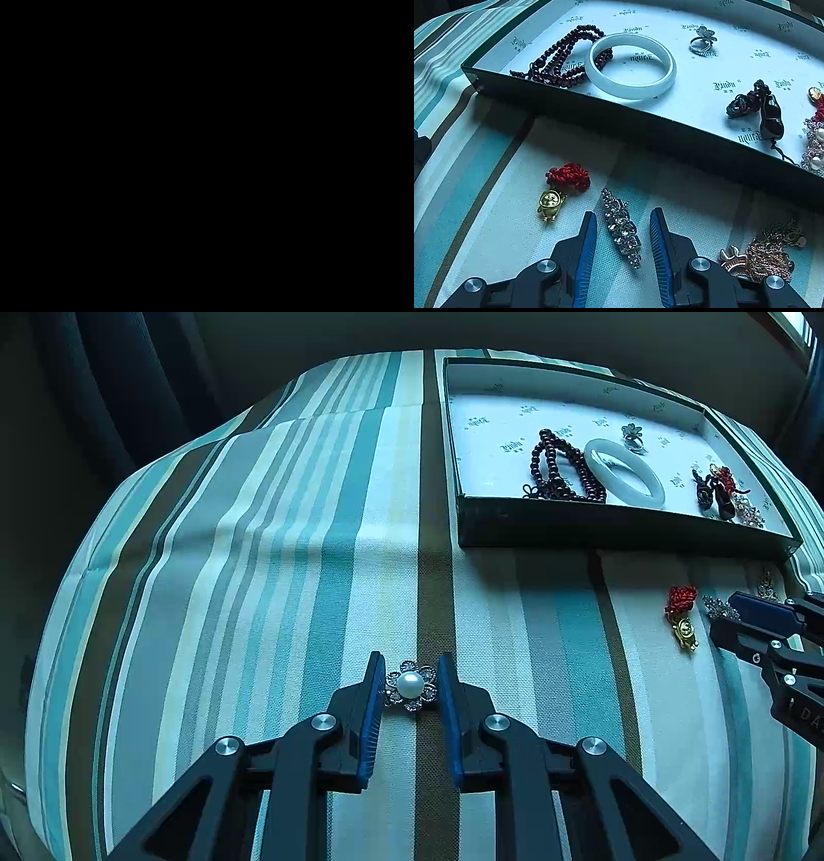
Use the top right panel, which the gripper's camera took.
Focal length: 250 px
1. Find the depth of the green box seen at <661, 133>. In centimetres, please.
13 centimeters from the camera.
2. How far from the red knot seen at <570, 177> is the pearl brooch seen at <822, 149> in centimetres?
17 centimeters
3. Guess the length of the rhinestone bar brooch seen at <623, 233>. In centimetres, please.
Best guess, 5 centimeters.
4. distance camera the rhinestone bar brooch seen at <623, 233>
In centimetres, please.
It's roughly 12 centimeters from the lens.
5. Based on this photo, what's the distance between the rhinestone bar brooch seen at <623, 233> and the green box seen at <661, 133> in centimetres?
Around 5 centimeters.
